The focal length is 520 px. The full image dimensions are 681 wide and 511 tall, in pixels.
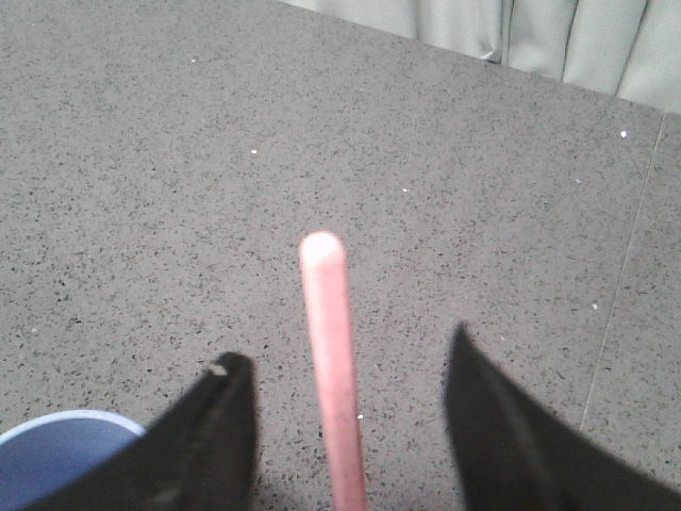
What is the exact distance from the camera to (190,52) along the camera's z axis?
513 millimetres

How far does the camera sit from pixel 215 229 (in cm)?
36.9

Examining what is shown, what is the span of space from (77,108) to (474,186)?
0.341m

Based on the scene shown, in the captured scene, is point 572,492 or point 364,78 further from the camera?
point 364,78

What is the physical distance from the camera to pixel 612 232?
37.1 centimetres

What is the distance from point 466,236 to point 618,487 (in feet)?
1.020

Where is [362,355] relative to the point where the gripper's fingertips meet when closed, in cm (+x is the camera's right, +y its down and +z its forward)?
(1.2, 3.4, 19.2)

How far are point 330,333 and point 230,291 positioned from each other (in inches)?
9.97

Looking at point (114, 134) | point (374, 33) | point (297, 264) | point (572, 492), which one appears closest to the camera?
point (572, 492)

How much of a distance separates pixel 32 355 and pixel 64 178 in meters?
0.150

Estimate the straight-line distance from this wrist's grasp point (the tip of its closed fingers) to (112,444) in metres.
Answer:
0.112

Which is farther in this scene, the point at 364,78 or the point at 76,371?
the point at 364,78

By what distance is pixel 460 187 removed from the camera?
398mm

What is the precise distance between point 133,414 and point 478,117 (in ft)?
1.146

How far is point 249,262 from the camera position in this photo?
0.351 metres

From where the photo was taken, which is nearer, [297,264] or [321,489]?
[321,489]

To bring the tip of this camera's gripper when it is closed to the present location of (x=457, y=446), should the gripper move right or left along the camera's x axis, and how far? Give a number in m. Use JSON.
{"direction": "right", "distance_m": 0.021}

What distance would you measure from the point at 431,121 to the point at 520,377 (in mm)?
235

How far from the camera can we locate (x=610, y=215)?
382mm

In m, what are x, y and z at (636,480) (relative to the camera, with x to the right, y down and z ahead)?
(0.037, 0.029, 0.065)

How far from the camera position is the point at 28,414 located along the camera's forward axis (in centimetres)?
28.4

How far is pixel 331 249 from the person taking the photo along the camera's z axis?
0.287ft

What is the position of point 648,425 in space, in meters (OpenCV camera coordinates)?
(0.167, 0.098, 0.284)

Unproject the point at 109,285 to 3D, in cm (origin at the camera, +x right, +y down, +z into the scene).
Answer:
(-14.6, 2.7, 33.8)

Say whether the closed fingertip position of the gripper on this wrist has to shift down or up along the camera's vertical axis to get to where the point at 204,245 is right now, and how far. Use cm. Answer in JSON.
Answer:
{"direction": "up", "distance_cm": 3.0}

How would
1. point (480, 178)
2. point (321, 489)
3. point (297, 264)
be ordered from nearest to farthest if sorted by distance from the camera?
point (321, 489) < point (297, 264) < point (480, 178)

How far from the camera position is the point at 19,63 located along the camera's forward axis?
49.7 cm
